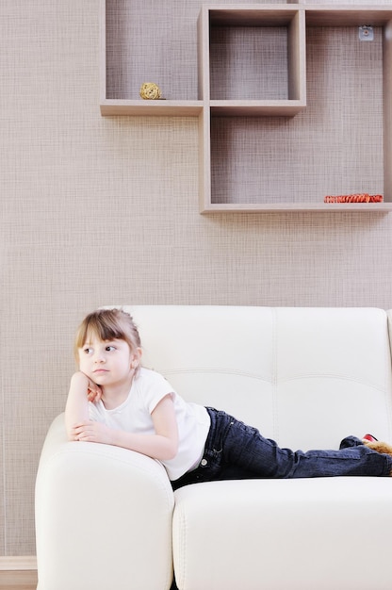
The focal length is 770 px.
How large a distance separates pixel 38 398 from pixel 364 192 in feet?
4.34

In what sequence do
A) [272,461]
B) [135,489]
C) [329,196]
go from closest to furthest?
1. [135,489]
2. [272,461]
3. [329,196]

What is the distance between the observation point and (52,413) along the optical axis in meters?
2.58

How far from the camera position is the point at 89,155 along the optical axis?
2580 mm

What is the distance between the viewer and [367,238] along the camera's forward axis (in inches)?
104

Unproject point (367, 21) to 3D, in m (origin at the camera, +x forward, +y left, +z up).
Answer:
(2.61, -0.58, 0.93)

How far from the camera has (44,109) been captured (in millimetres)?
2570

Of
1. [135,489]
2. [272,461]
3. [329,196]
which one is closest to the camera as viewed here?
[135,489]

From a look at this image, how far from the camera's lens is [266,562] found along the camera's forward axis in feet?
5.38

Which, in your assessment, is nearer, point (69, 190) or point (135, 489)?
point (135, 489)

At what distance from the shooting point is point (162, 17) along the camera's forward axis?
103 inches

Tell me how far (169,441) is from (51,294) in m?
0.87

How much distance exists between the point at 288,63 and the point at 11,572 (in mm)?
1951

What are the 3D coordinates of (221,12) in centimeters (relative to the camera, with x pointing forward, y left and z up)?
(247, -8, 91)

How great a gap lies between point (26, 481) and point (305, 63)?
5.49 feet

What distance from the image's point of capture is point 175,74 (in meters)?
2.63

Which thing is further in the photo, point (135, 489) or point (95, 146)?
point (95, 146)

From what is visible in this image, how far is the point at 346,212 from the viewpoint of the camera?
2.64 metres

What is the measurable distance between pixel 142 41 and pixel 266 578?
1793mm

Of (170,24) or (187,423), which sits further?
(170,24)

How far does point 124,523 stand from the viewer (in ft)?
5.40

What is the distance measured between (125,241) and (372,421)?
996 millimetres

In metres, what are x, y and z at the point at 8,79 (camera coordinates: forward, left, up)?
(2.56, 0.63, 0.72)
